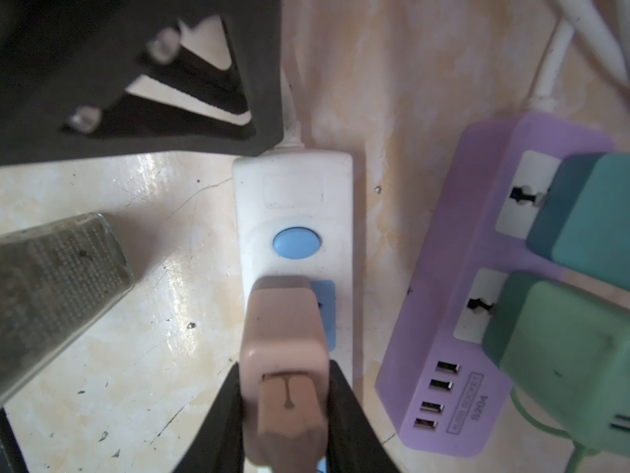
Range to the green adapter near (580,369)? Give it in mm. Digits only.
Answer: 100
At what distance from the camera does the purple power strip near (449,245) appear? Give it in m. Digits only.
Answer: 0.139
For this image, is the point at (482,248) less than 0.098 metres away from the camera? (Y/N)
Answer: N
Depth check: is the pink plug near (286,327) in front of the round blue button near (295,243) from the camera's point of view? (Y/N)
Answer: Y
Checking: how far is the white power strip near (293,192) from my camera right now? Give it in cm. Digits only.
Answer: 10.7
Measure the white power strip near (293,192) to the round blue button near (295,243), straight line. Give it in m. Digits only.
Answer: 0.020
